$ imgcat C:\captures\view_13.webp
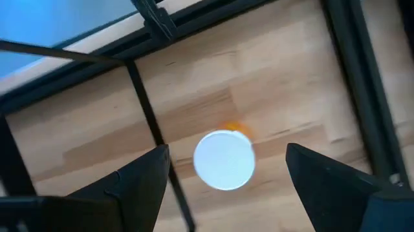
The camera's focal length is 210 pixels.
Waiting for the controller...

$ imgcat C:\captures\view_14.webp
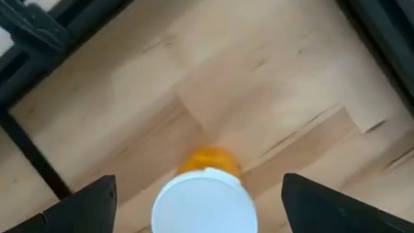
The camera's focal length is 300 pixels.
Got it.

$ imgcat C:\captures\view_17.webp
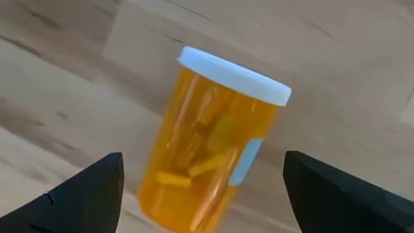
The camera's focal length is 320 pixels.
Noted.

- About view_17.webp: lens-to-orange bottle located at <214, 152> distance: 121 millimeters
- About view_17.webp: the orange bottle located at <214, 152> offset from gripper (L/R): Right by 3 millimeters
